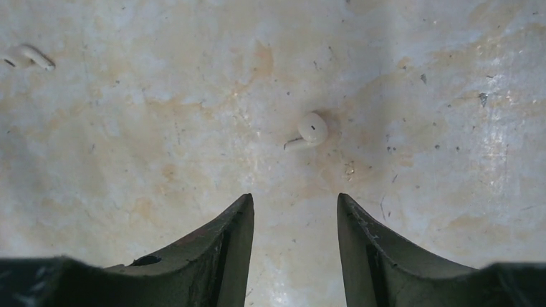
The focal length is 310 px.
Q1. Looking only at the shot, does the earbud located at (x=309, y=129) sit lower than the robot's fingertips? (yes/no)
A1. No

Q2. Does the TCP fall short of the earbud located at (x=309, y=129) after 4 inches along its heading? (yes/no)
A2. No

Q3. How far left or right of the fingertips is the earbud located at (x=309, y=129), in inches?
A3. Right 0.3 inches

